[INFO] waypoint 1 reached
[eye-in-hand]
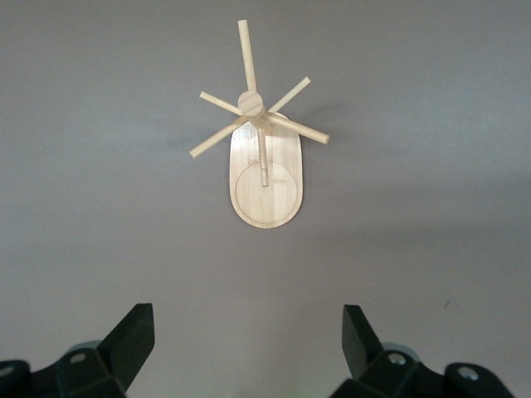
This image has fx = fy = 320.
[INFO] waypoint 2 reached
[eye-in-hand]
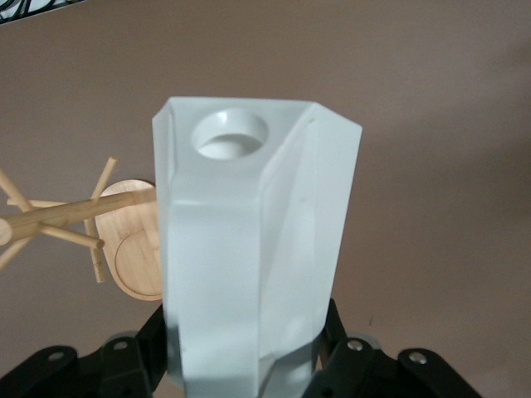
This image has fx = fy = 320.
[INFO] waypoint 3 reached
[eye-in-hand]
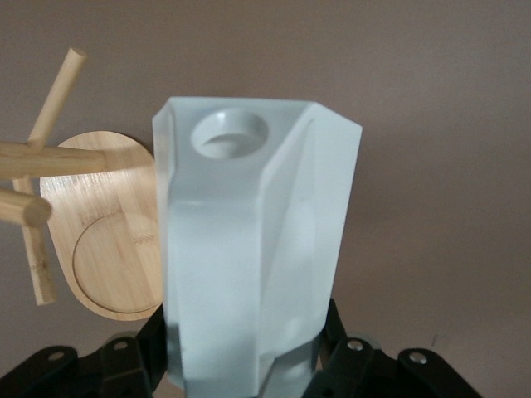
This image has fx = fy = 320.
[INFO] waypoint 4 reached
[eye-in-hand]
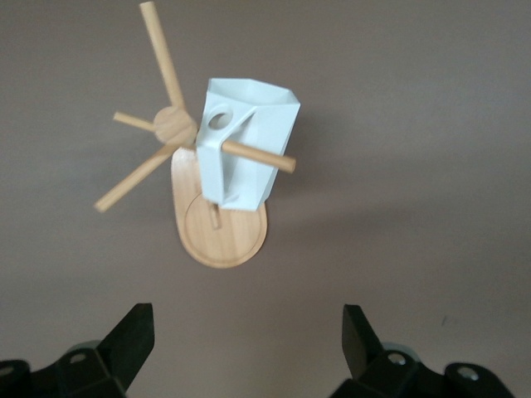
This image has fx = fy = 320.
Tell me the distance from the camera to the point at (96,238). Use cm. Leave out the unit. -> 49.8
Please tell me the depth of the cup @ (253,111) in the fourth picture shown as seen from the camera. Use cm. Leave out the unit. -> 24.4
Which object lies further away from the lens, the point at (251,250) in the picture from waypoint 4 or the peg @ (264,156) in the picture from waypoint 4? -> point at (251,250) in the picture from waypoint 4
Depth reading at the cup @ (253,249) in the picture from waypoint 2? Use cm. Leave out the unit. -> 9.4
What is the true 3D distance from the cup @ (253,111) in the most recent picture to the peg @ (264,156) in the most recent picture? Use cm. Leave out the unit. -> 4.2
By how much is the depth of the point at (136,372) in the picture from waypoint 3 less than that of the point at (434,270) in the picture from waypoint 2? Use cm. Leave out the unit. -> 50.9
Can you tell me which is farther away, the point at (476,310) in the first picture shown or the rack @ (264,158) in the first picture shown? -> point at (476,310) in the first picture shown
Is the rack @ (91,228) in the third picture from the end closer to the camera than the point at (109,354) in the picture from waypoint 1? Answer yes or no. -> no
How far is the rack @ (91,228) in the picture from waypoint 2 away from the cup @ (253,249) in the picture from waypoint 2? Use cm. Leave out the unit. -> 39.5
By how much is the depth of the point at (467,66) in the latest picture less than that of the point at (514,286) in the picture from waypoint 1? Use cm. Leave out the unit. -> 11.2
